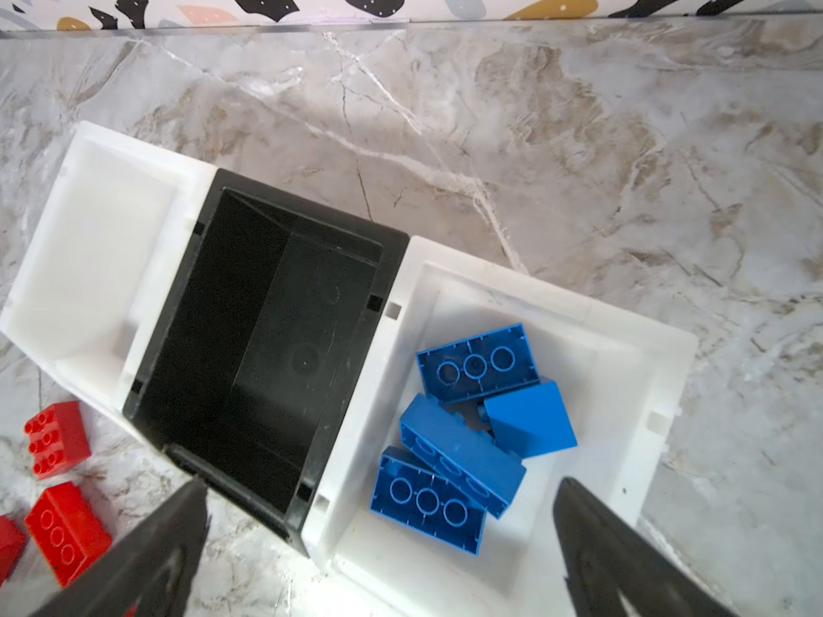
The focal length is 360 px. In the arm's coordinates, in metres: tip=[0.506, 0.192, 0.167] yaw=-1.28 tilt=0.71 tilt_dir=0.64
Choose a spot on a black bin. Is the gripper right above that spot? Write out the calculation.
Black bin: at (246, 380)
Spot straight below the gripper: (429, 437)
Gap right in the image ~ -0.142 m
Gap up in the image ~ 0.025 m
Image right, in the arm's axes = (cos(yaw), sin(yaw)) = (cos(-1.28), sin(-1.28)) = (0.287, -0.958)
Image up, in the arm's axes = (-sin(yaw), cos(yaw)) = (0.958, 0.287)
Move = gap right * image right + gap up * image up = -0.142 * (0.287, -0.958) + 0.025 * (0.958, 0.287) = (-0.017, 0.143) m
New position = tip + move = (0.506, 0.192) + (-0.017, 0.143) = (0.489, 0.335) m
Distance to move = sqrt((-0.017)**2 + 0.143**2) = 0.144 m
Lined up (within 0.02 m)? 0.144 >= 0.02, so no
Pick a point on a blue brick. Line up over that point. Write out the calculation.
Blue brick: at (460, 452)
Spot straight below the gripper: (429, 437)
Gap right in the image ~ 0.016 m
Gap up in the image ~ -0.007 m
Image right, in the arm's axes = (cos(yaw), sin(yaw)) = (cos(-1.28), sin(-1.28)) = (0.287, -0.958)
Image up, in the arm's axes = (-sin(yaw), cos(yaw)) = (0.958, 0.287)
Move = gap right * image right + gap up * image up = 0.016 * (0.287, -0.958) + (-0.007) * (0.958, 0.287) = (-0.002, -0.017) m
New position = tip + move = (0.506, 0.192) + (-0.002, -0.017) = (0.504, 0.175) m
Distance to move = sqrt((-0.002)**2 + (-0.017)**2) = 0.017 m
Lined up before moving (within 0.02 m)? 0.017 < 0.02, so yes
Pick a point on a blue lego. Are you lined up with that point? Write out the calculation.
Blue lego: at (414, 496)
Spot straight below the gripper: (429, 437)
Gap right in the image ~ -0.014 m
Gap up in the image ~ -0.037 m
Image right, in the arm's axes = (cos(yaw), sin(yaw)) = (cos(-1.28), sin(-1.28)) = (0.287, -0.958)
Image up, in the arm's axes = (-sin(yaw), cos(yaw)) = (0.958, 0.287)
Move = gap right * image right + gap up * image up = -0.014 * (0.287, -0.958) + (-0.037) * (0.958, 0.287) = (-0.039, 0.003) m
New position = tip + move = (0.506, 0.192) + (-0.039, 0.003) = (0.467, 0.195) m
Distance to move = sqrt((-0.039)**2 + 0.003**2) = 0.039 m
Lined up (within 0.02 m)? 0.039 >= 0.02, so no
